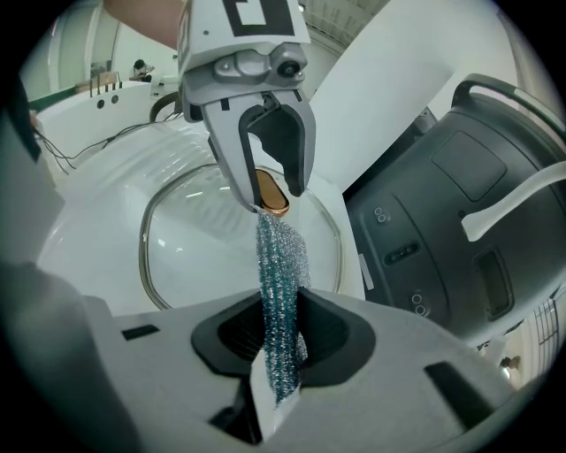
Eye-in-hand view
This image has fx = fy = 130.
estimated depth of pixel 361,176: 440 mm
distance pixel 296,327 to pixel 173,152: 330 mm
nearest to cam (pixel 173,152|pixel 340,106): pixel 173,152
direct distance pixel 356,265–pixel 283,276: 169 mm
